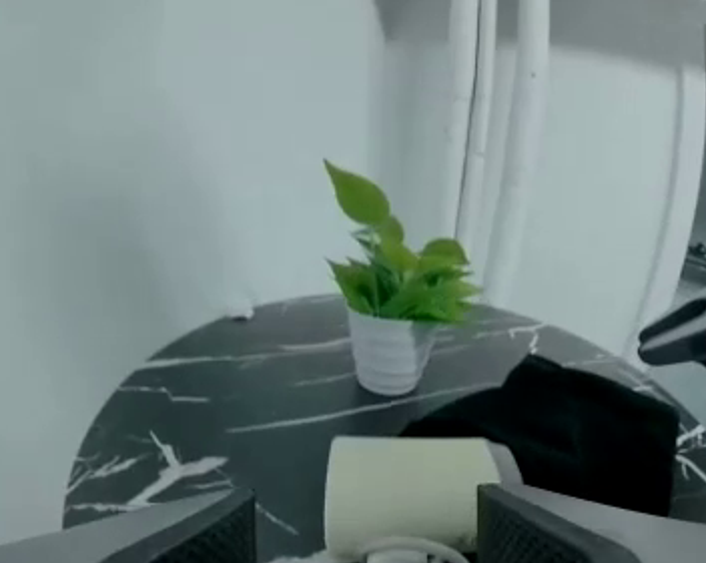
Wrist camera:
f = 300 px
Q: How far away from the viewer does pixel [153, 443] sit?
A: It's roughly 231 millimeters from the lens.
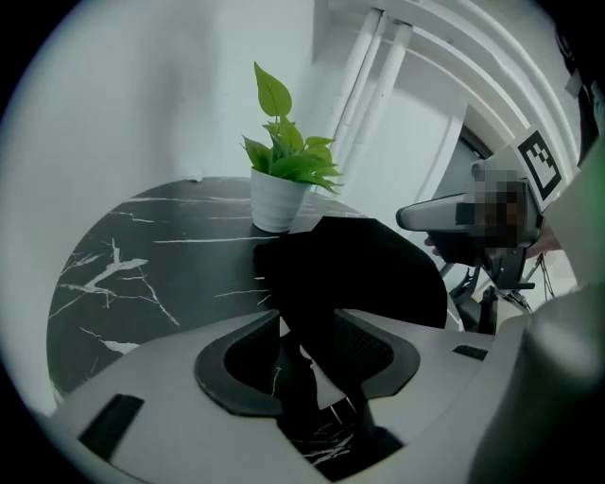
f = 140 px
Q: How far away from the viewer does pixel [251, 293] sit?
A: It's roughly 141 millimeters from the lens.
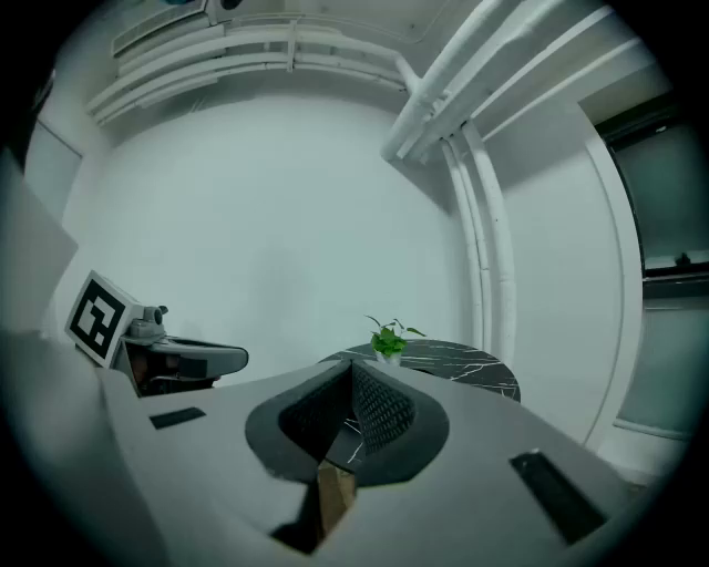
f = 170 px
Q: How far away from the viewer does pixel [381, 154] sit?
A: It's roughly 1047 millimeters from the lens.
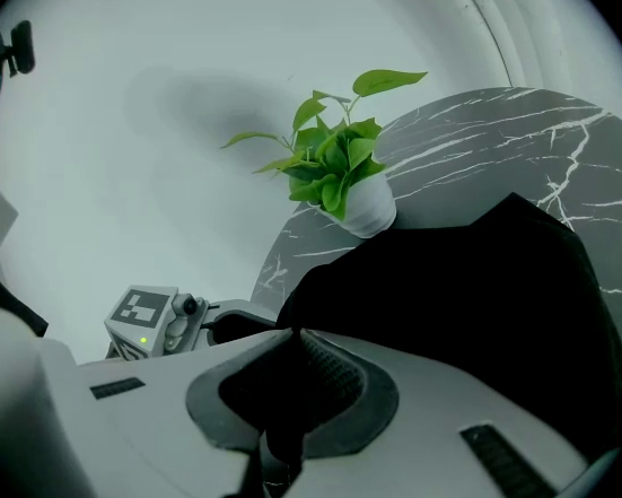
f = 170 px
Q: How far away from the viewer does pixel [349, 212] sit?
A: It's roughly 199 millimeters from the lens.
